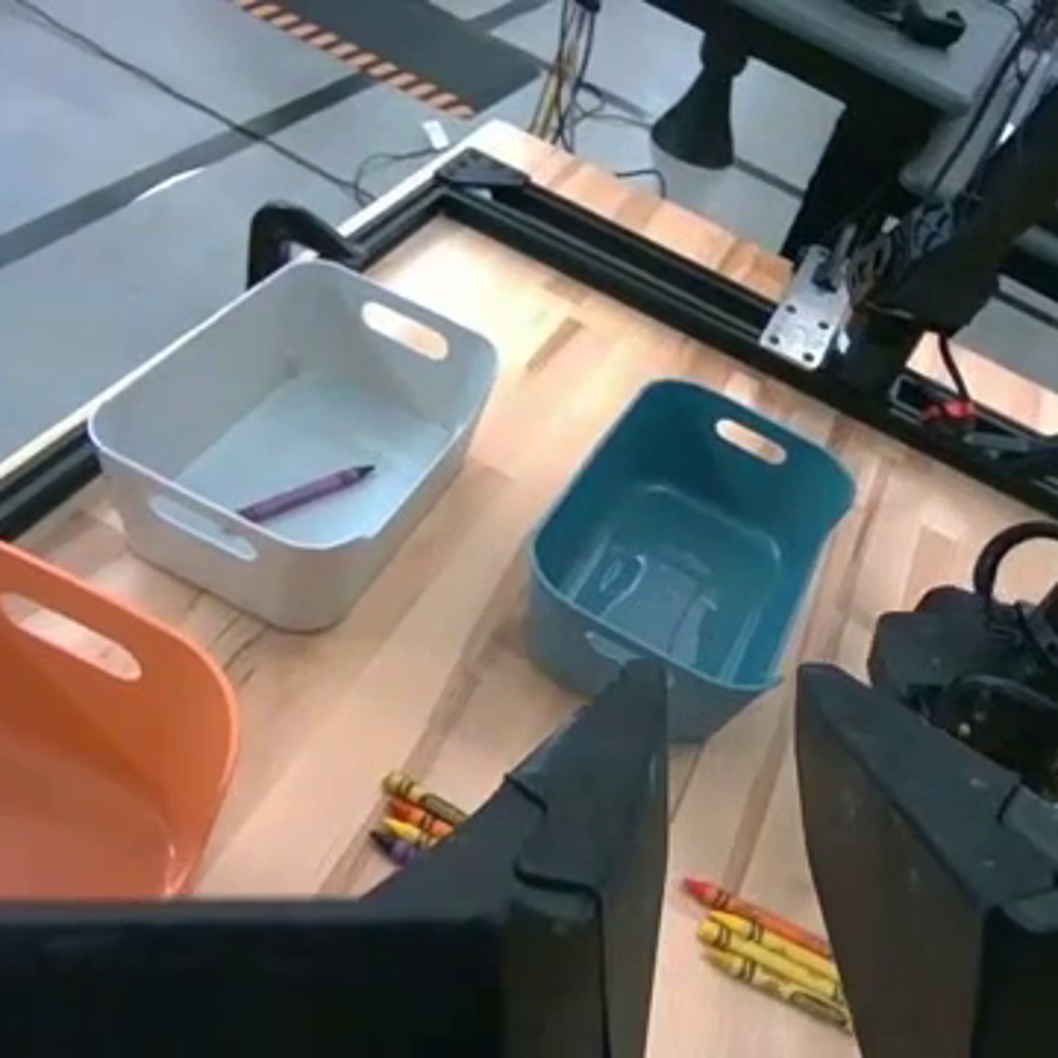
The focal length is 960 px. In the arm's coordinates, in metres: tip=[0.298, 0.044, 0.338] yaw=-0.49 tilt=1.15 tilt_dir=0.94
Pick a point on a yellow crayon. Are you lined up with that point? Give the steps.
Yellow crayon: pixel (736, 965)
Where the gripper would land if it went straight down: below the image
Gap right in the image ≈ 0.135 m
Gap up in the image ≈ 0.105 m
Image right, in the arm's axes = (cos(yaw), sin(yaw)) = (cos(-0.49), sin(-0.49)) = (0.882, -0.471)
Image up, in the arm's axes = (-sin(yaw), cos(yaw)) = (0.471, 0.882)
Move = gap right × image right + gap up × image up = 0.135 × (0.882, -0.471) + 0.105 × (0.471, 0.882) = (0.169, 0.029) m
New position = tip + move = (0.298, 0.044) + (0.169, 0.029) = (0.467, 0.073) m
Length of the move = √(0.169² + 0.029²) = 0.171 m
Lined up (within 0.02 m)? 0.171 ≥ 0.02, so no
